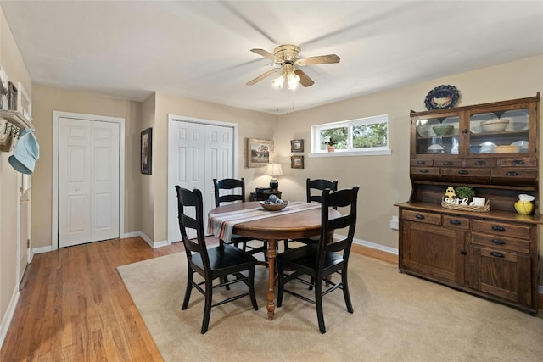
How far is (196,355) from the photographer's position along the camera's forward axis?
1.70m

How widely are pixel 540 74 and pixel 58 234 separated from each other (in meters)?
6.13

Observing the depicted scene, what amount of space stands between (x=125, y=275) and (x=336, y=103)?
3.84 metres

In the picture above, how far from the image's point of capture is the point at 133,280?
281 centimetres

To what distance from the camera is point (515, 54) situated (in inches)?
100

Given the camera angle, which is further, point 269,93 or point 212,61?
point 269,93

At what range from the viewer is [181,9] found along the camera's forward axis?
1.85 meters

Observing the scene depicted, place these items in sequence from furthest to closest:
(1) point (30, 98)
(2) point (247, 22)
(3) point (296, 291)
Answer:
(1) point (30, 98), (3) point (296, 291), (2) point (247, 22)

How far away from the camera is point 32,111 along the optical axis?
11.8 feet

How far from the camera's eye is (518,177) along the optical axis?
245 centimetres

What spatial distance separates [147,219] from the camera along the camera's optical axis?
13.9 ft

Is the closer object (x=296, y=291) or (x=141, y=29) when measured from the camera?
(x=141, y=29)

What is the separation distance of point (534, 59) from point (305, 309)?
3.24 m

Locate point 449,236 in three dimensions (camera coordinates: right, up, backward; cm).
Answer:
(178, -56, -265)

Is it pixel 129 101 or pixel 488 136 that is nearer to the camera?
pixel 488 136

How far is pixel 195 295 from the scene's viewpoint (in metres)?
2.48

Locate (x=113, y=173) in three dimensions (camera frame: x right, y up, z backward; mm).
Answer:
(-2560, 124, -4281)

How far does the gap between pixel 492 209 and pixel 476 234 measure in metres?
0.51

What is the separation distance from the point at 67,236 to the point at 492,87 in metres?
5.82

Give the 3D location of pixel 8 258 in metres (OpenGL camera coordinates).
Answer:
(-2.10, -0.62, -2.11)

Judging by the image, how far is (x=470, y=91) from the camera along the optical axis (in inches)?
117

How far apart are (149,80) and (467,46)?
3.46m

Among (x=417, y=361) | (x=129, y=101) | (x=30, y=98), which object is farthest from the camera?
(x=129, y=101)
